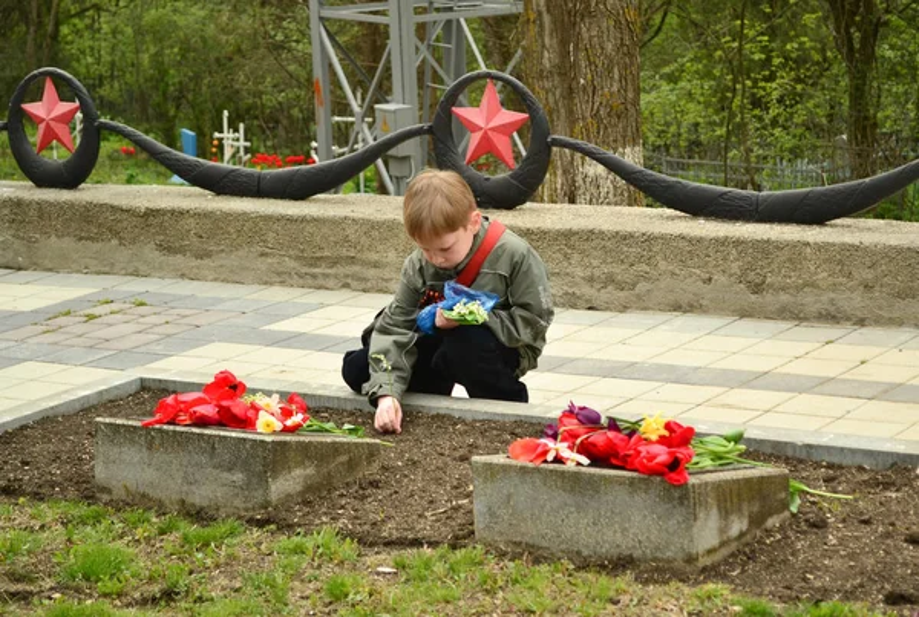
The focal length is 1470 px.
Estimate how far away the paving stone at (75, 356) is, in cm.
751.8
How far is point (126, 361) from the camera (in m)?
7.39
